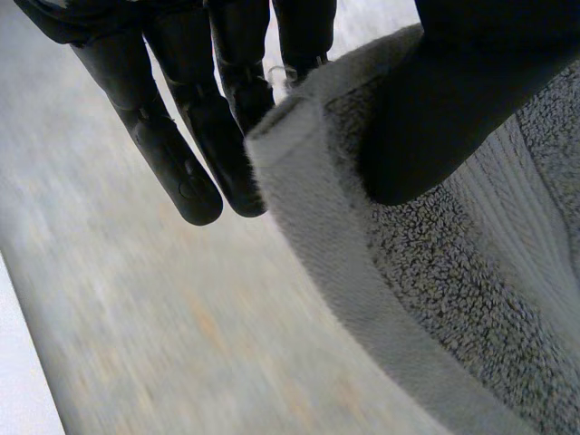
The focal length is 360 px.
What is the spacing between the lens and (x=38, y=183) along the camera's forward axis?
60.1 centimetres

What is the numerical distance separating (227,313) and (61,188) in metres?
0.360

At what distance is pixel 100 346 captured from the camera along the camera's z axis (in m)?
0.518

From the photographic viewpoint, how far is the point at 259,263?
1.669 feet

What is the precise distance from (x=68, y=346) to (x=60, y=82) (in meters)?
0.453

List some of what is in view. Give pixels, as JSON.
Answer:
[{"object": "grey towel", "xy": [435, 299]}]

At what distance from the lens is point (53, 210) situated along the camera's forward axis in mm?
584

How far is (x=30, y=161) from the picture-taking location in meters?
0.611

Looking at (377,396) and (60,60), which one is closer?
(377,396)

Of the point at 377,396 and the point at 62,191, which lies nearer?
the point at 377,396

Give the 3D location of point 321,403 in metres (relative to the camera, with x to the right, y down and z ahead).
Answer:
(0.038, 0.226, 0.437)

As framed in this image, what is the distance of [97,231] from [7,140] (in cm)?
26.7

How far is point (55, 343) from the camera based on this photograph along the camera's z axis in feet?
1.746

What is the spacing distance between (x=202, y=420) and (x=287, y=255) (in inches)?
9.47

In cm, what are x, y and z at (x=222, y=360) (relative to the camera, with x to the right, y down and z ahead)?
(-9.2, 18.8, 47.7)

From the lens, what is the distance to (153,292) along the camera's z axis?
1.704ft

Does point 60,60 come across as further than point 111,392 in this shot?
Yes

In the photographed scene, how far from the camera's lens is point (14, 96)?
0.643m
